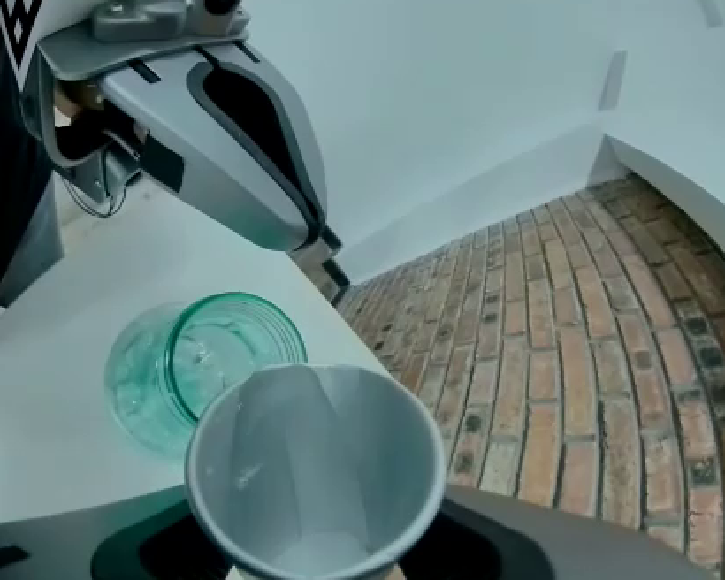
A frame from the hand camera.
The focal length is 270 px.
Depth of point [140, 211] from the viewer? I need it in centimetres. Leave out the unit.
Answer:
28.7
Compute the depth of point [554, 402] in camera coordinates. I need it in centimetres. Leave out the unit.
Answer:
37.6
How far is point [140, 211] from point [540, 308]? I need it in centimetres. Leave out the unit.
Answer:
75.9
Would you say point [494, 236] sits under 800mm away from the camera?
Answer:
No.
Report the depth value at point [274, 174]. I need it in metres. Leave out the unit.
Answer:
0.089
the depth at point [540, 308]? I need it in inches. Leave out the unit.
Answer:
22.4
